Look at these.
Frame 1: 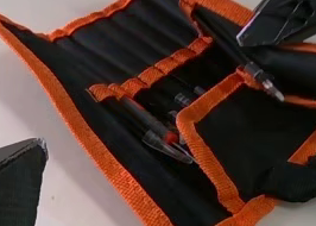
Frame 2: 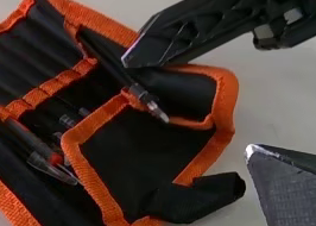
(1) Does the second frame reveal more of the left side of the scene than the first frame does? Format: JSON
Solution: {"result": "no"}
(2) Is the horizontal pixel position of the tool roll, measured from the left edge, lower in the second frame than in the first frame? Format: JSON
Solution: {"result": "yes"}
